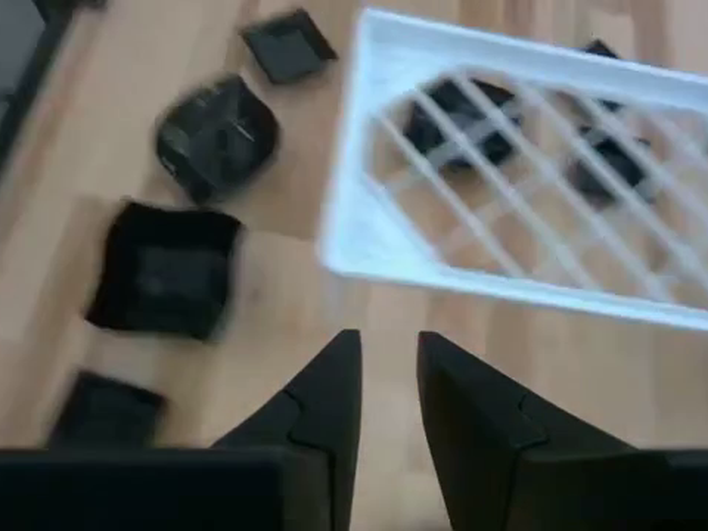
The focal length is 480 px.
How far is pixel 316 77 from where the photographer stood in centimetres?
40.1

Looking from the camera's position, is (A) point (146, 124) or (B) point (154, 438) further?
(A) point (146, 124)

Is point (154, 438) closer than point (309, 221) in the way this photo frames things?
Yes

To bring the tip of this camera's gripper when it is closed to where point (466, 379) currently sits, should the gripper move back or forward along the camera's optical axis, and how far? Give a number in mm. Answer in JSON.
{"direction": "back", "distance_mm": 29}

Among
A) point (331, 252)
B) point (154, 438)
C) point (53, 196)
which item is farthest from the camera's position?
point (53, 196)

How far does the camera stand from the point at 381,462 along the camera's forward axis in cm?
31.6

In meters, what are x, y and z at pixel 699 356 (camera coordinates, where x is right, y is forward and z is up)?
(0.266, 0.369, -0.070)

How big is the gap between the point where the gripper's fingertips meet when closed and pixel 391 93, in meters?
0.16

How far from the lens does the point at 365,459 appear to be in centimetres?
31.5

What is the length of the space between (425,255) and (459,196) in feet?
0.62

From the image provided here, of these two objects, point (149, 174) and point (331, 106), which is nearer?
point (149, 174)

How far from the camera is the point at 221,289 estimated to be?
1.060ft

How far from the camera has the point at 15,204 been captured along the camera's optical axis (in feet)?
1.10

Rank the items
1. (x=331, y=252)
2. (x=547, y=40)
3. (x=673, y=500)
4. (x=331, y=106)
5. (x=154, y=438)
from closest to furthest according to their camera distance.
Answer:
(x=673, y=500) < (x=331, y=252) < (x=154, y=438) < (x=331, y=106) < (x=547, y=40)

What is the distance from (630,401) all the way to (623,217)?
5.82 inches

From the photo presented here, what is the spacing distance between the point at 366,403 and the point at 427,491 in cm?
6.9

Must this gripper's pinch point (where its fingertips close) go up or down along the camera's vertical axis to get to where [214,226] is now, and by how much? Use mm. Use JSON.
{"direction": "up", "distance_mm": 45}

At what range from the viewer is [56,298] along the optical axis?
0.32 meters

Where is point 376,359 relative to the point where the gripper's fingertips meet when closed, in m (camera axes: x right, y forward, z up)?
(0.007, 0.227, -0.047)

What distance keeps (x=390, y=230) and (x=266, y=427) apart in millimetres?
153

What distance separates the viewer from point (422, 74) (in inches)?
9.52

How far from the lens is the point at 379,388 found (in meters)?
0.33

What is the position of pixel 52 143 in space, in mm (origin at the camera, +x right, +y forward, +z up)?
(-226, 353, 91)

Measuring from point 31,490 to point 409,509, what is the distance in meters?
0.31

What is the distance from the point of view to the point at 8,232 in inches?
12.96

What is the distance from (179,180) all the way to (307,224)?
9.9 cm

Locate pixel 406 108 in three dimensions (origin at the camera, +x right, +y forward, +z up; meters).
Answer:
(0.042, 0.389, 0.127)
